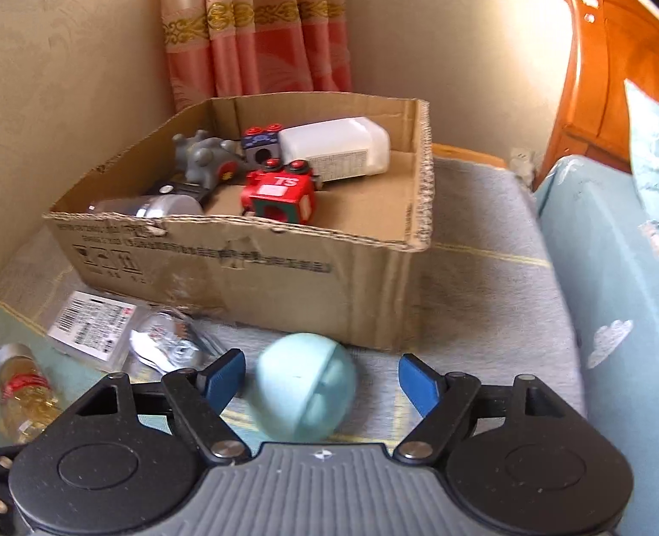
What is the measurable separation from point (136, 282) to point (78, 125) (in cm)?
35.4

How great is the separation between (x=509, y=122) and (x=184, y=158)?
1.02m

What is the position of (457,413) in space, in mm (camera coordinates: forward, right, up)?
(68, 32, -35)

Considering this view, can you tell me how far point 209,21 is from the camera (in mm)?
372

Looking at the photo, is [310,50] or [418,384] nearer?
[418,384]

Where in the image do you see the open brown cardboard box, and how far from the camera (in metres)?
[257,263], 0.138 metres

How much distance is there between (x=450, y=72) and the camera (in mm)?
813

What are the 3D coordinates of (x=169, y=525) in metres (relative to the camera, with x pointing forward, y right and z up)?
(0.032, -0.024, -0.039)

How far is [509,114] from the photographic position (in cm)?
84.1

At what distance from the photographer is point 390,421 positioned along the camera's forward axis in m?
0.14

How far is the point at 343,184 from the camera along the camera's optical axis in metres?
0.27

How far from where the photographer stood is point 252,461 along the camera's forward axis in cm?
5.1

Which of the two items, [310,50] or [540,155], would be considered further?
[540,155]

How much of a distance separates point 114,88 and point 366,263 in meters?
0.52

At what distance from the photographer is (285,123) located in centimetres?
33.4

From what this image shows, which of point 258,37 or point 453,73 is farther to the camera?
point 453,73

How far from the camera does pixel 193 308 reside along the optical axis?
0.589ft

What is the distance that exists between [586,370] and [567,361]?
19.14 inches
